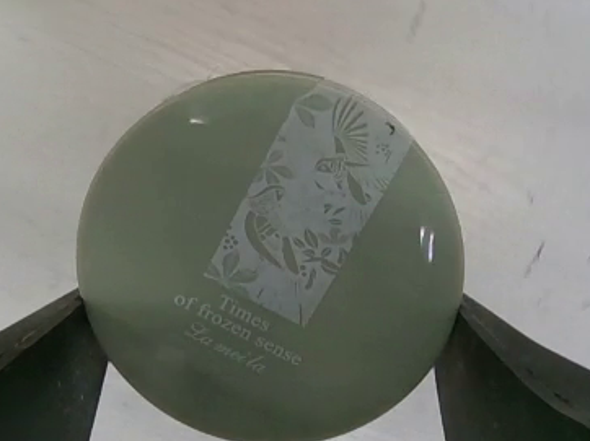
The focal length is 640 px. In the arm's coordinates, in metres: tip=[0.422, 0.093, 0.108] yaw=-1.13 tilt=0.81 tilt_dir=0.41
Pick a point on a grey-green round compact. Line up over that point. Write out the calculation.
Grey-green round compact: pixel (271, 259)
Going straight down, the gripper lands at: (271, 300)
Gap right in the image ≈ 0.000 m
Gap up in the image ≈ 0.014 m
Image right, in the arm's axes = (cos(yaw), sin(yaw)) = (cos(-1.13), sin(-1.13)) = (0.427, -0.904)
Image up, in the arm's axes = (-sin(yaw), cos(yaw)) = (0.904, 0.427)
Move = gap right * image right + gap up * image up = 0.000 * (0.427, -0.904) + 0.014 * (0.904, 0.427) = (0.013, 0.006) m
New position = tip + move = (0.422, 0.093) + (0.013, 0.006) = (0.435, 0.099) m
Distance to move = sqrt(0.013^2 + 0.006^2) = 0.014 m
Lined up already (within 0.02 m)? 0.014 < 0.02, so yes
